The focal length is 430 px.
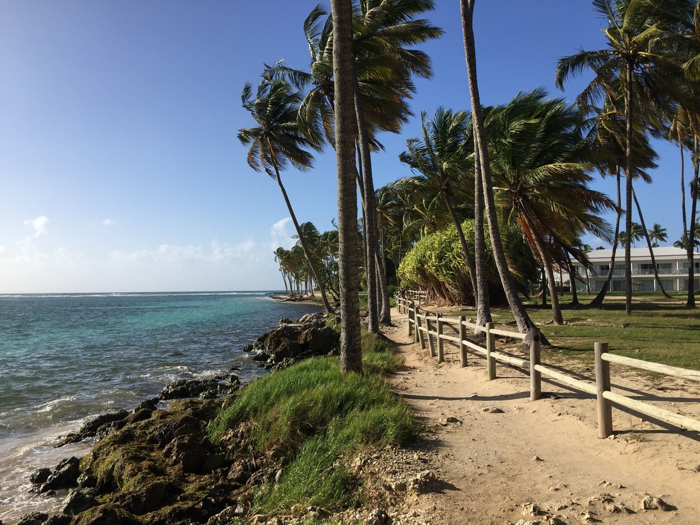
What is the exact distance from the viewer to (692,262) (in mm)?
22703

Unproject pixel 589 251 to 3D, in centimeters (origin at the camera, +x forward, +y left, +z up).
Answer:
(5747, -3164, 150)

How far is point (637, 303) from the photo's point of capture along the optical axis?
24.2m

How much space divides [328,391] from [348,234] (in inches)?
116

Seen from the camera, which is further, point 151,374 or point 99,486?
point 151,374

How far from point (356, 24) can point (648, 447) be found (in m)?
14.7

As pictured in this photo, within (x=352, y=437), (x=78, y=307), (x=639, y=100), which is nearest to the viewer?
(x=352, y=437)

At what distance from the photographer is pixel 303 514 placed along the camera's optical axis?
13.2 ft

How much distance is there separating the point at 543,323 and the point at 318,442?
13.7 m

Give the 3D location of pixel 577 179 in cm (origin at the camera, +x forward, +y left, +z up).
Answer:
(1424, -744, 272)

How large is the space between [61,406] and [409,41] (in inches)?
626

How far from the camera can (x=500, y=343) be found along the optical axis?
12477mm

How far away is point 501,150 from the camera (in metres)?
15.5

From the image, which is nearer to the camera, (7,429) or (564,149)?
(7,429)

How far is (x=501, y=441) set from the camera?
546 centimetres

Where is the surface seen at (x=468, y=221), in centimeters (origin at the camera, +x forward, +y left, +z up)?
(2631, -715, 249)

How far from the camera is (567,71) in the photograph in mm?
18172

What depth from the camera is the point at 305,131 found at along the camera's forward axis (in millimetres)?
17844

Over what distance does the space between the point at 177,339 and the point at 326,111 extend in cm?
1567

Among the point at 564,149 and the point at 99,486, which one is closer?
the point at 99,486

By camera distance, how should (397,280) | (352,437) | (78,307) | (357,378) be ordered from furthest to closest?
(78,307) > (397,280) > (357,378) > (352,437)

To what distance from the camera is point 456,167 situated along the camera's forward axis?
18.2m

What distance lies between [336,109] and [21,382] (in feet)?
43.2
